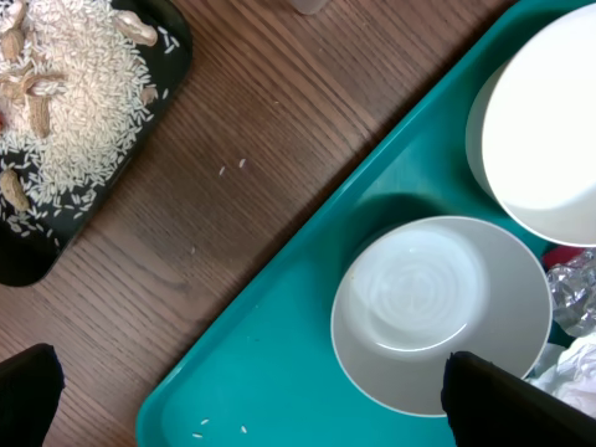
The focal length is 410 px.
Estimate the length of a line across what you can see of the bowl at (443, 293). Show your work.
Actual span ≈ 12.1 cm
Edge pixels: (340, 361), (539, 263)
Span in the image = √((539 - 340)² + (361 - 263)²) = 222 px
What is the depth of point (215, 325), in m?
0.27
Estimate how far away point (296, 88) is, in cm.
24.5
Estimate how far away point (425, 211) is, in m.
0.26
